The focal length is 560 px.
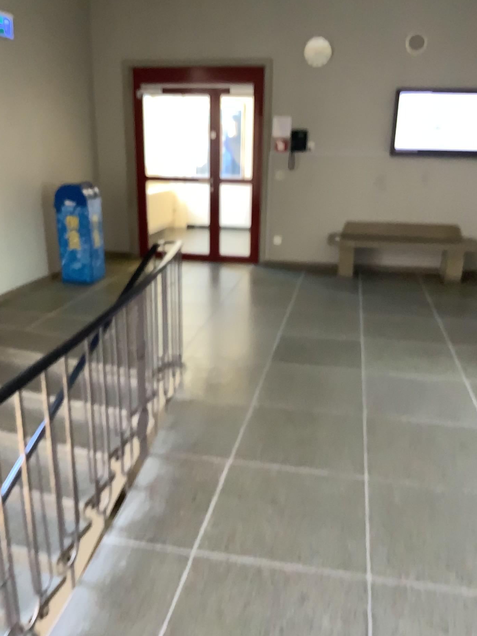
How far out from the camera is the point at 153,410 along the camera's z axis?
3568 millimetres

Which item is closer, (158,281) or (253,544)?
(253,544)

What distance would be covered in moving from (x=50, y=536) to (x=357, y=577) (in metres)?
1.77

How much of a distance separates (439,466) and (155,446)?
1.48 metres

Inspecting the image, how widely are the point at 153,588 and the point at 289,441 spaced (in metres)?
1.23

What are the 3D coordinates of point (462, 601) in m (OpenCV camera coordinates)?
(0.81, 1.03, 2.02)

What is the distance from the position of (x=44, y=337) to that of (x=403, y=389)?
9.11ft

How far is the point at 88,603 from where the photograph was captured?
6.52 ft

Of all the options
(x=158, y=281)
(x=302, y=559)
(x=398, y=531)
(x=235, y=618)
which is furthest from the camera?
(x=158, y=281)

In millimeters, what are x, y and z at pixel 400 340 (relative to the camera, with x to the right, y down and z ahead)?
(1326, 185, 4545)

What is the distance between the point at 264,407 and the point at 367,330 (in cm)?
166

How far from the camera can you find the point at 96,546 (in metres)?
2.26

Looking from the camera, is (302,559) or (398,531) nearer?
(302,559)

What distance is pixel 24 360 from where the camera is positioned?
164 inches

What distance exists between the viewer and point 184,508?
250 cm

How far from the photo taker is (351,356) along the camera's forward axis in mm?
4257

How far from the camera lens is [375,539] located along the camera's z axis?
7.62 ft

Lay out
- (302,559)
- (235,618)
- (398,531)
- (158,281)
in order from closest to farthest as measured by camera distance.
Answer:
1. (235,618)
2. (302,559)
3. (398,531)
4. (158,281)

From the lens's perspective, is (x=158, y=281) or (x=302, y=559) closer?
(x=302, y=559)

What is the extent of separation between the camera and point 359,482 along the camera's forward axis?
271 centimetres

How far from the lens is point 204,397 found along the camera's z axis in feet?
11.9

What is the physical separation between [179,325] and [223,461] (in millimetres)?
1230

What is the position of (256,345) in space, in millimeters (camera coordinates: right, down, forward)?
(143, 222, 4450)
